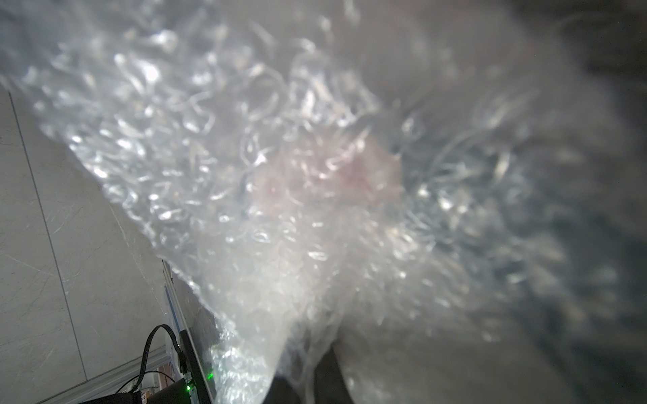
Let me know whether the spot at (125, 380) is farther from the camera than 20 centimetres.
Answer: Yes
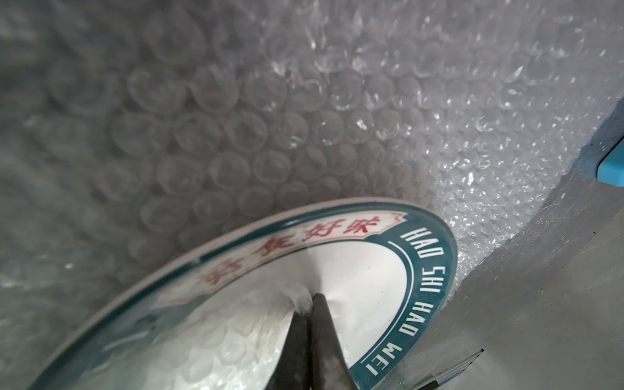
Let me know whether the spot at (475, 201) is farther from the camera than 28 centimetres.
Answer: No
